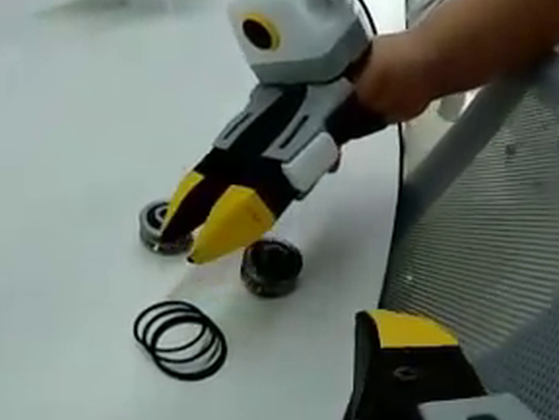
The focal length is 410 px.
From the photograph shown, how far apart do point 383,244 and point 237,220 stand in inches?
6.29

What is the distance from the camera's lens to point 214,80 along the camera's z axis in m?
0.534

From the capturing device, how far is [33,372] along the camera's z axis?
195 millimetres

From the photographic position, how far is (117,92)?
0.468 m

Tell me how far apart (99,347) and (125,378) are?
27 millimetres

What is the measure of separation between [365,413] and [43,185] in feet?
1.071

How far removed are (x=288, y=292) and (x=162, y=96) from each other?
315mm

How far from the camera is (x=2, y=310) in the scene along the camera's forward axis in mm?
217

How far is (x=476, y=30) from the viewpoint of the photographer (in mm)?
269

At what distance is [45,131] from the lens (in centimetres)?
37.8

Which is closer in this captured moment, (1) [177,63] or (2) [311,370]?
(2) [311,370]

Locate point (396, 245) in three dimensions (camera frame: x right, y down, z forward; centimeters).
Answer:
(11.5, 3.8, 38.9)

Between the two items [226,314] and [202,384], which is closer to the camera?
[202,384]

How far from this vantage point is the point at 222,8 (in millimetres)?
866

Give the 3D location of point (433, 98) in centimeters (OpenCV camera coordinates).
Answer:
(12.2, -7.8, 29.3)

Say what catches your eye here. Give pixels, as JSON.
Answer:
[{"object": "rings", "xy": [179, 337]}]

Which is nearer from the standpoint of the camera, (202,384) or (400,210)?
(202,384)

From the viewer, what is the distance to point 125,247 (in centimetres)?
28.4
